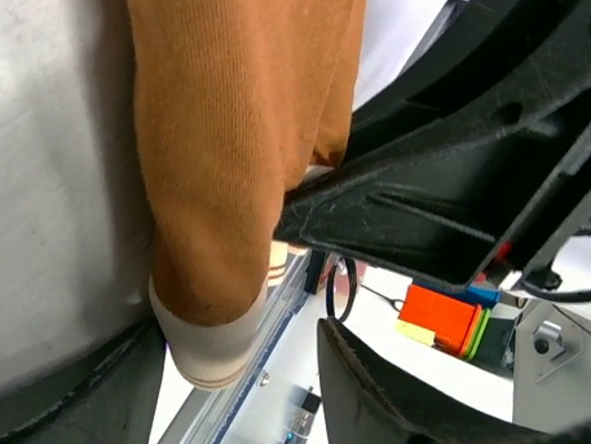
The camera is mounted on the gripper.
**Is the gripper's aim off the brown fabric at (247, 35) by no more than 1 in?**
No

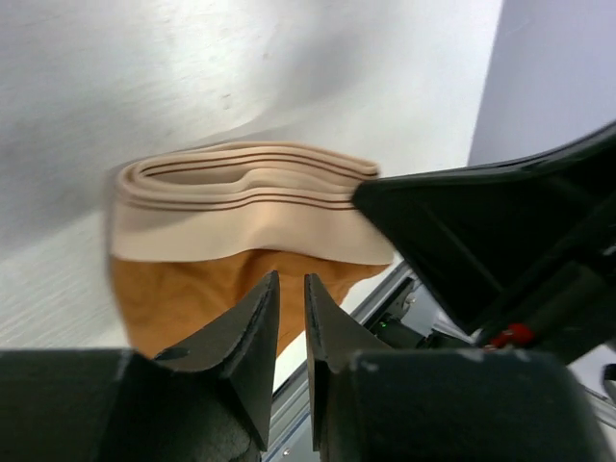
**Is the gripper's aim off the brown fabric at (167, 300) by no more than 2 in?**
No

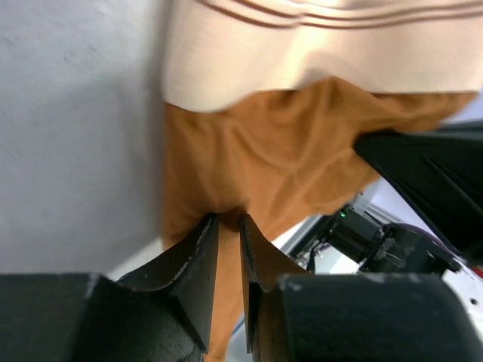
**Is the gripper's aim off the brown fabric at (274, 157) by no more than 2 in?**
Yes

